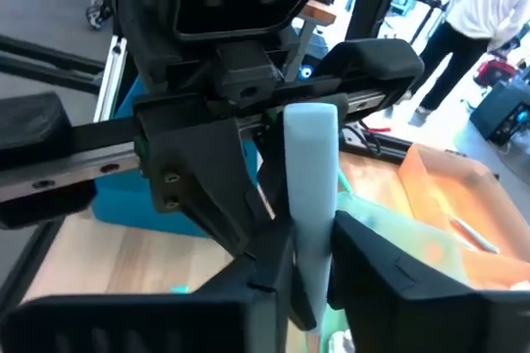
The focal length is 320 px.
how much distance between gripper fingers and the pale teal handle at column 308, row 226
Around 0.5 in.
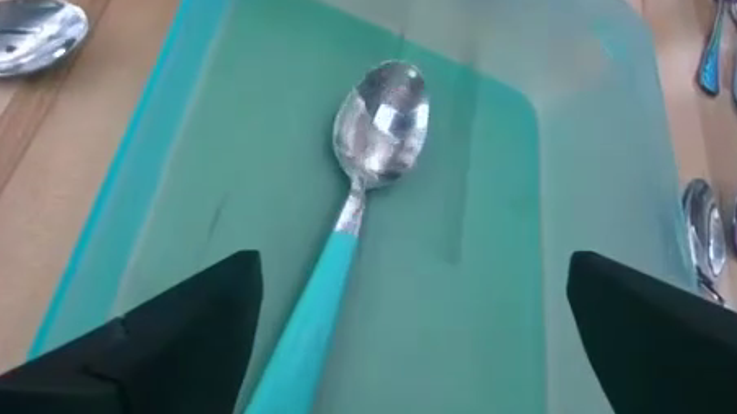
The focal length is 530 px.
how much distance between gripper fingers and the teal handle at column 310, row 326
Around 3.0 in.
